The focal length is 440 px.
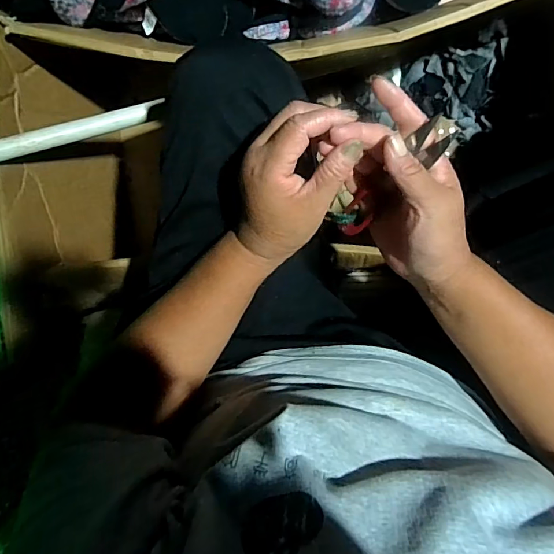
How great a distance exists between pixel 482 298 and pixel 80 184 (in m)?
0.594

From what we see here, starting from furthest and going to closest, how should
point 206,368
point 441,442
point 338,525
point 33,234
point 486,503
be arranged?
point 33,234 > point 206,368 > point 441,442 > point 486,503 > point 338,525

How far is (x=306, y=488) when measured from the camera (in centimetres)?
24.6

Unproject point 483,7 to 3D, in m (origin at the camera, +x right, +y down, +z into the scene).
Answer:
(0.222, -0.290, 0.447)

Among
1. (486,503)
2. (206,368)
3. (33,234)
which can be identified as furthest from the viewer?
(33,234)

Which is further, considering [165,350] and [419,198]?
[165,350]

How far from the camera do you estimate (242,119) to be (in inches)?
14.30

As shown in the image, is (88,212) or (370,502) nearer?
(370,502)

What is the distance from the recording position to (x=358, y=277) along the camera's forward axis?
572mm

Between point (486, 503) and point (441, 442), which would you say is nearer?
point (486, 503)

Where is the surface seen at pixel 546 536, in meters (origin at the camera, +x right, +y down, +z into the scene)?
(0.147, 0.140, 0.254)

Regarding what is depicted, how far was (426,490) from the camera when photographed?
0.260 meters

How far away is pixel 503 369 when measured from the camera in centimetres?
34.7

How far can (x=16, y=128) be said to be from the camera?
21.59 inches

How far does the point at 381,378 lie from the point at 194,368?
0.520 ft

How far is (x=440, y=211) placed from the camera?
304 mm

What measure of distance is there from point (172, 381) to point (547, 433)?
0.292 meters

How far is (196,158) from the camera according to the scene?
1.221 ft

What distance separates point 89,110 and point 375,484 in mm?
662

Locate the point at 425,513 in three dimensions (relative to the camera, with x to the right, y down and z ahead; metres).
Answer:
(0.078, 0.123, 0.243)

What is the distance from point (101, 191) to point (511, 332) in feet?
2.086

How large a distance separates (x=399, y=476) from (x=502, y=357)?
139mm

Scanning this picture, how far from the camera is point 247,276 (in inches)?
14.07
